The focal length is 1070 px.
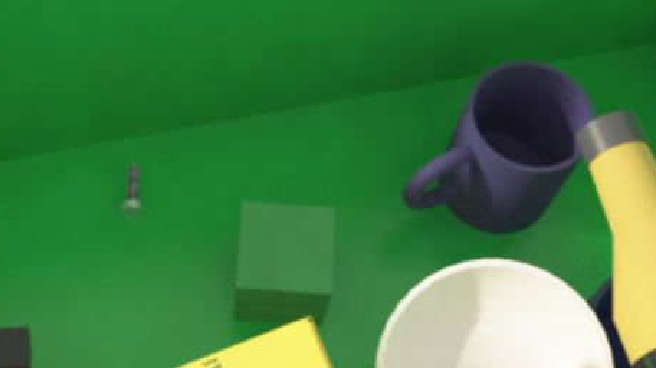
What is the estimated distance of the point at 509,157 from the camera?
64.8cm

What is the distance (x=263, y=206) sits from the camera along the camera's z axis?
566 millimetres

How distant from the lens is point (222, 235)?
61.0 cm

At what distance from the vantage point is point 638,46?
0.700 meters

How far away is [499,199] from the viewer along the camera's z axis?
1.939 ft

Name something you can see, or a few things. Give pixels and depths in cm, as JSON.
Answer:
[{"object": "mug", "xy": [520, 130], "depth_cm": 64.6}, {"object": "block", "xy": [284, 263], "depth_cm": 55.2}]

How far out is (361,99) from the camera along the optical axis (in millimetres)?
661

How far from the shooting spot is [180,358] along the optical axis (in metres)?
0.574

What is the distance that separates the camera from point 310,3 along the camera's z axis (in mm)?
561
